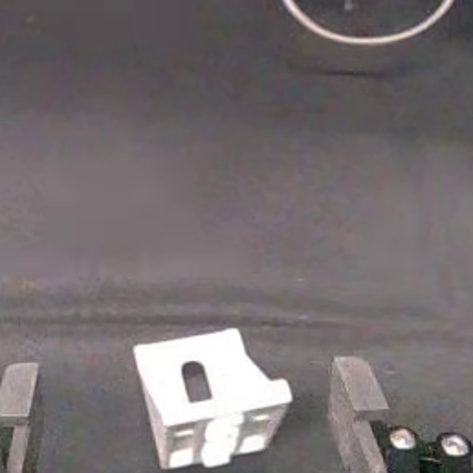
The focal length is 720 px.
The angle iron has a width of 3.9 cm.
The depth of the angle iron is 19.7 cm.
